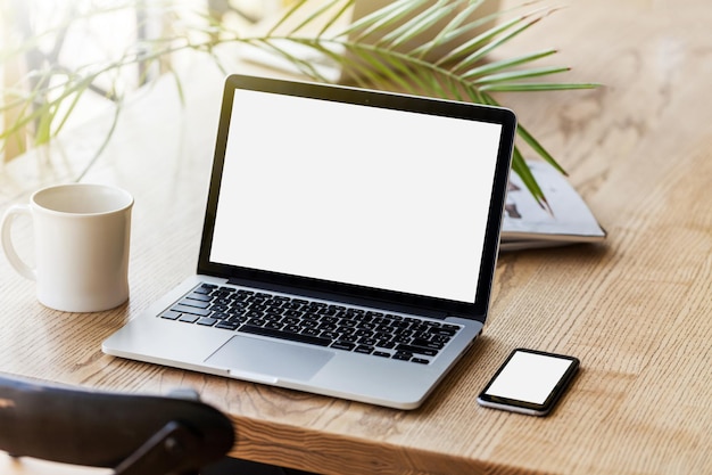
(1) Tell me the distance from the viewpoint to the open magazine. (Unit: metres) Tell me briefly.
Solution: Estimated at 1.69 m.
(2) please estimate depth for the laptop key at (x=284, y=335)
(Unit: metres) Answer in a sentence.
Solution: Its depth is about 1.40 m.
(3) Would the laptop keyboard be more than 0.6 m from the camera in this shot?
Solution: yep
